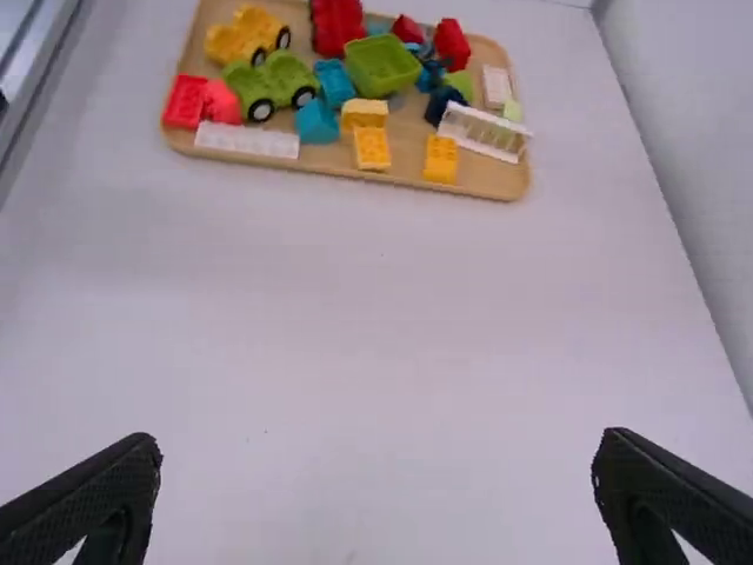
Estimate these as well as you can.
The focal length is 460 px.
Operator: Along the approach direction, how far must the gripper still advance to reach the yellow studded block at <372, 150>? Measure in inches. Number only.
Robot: 15.5
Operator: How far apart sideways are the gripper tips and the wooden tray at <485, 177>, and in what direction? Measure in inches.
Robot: right by 4.4
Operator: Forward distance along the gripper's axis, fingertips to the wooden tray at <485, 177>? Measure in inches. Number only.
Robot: 16.8
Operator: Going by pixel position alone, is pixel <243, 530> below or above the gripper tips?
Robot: below
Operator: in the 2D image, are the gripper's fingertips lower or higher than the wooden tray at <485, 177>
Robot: lower
